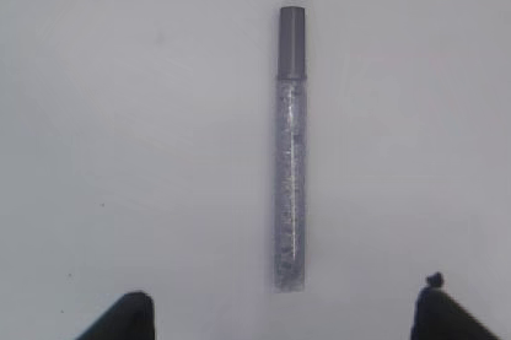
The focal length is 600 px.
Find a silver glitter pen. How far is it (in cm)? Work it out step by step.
Location: (291, 65)
Endpoints: (289, 290), (292, 6)
Span in pixels = √((292 − 289)² + (290 − 6)²) = 284 px
Physical span ≈ 12.7 cm
Distance from the camera = focal length × physical span / span in pixels = 600 × 12.7 / 284 = 26.8 cm
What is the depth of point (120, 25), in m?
0.27
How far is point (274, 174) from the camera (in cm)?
27.9
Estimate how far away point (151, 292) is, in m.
0.28
